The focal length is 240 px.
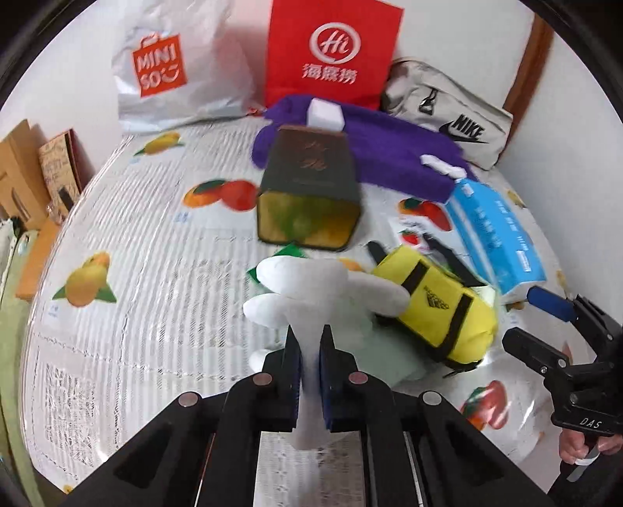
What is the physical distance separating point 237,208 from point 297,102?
0.858 ft

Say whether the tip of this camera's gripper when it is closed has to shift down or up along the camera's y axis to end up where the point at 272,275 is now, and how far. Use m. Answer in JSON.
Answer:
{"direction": "up", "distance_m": 0.032}

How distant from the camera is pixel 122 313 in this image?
15.1 cm

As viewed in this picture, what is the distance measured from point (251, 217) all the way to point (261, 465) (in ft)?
0.688

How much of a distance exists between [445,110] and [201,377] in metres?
0.564

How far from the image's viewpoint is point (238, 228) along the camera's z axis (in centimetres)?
21.4

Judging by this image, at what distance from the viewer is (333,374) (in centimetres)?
8.2

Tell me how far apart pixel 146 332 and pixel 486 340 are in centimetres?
25.2

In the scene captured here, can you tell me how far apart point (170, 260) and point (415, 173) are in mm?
289

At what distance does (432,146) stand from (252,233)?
15.63 inches

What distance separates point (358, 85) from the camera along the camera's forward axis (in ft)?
1.112

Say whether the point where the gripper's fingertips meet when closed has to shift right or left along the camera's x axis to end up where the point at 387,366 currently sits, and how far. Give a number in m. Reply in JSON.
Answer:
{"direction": "right", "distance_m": 0.052}

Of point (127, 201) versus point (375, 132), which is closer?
point (127, 201)

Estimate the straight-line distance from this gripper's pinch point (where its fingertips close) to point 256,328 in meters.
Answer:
0.053

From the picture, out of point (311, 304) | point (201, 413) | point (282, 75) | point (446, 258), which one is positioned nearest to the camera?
point (201, 413)

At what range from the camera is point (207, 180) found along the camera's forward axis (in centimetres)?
24.5

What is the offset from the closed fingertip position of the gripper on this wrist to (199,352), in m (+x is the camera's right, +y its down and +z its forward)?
(-0.076, 0.023, 0.019)

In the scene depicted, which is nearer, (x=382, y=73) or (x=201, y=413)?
(x=201, y=413)

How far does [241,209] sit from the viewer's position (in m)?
0.227

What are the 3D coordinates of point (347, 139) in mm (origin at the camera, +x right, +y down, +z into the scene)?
(41, -136, 219)

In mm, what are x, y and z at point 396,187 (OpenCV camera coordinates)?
(114, -108, 279)

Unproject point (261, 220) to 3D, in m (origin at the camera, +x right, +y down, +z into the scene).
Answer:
(-0.037, -0.040, 0.186)

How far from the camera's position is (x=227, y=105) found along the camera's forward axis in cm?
30.5

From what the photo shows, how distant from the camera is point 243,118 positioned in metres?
0.344

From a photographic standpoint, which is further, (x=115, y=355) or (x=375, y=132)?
(x=375, y=132)

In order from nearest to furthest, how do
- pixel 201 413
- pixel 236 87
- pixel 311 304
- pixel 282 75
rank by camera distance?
pixel 201 413 → pixel 311 304 → pixel 236 87 → pixel 282 75

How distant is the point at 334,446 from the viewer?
0.421ft
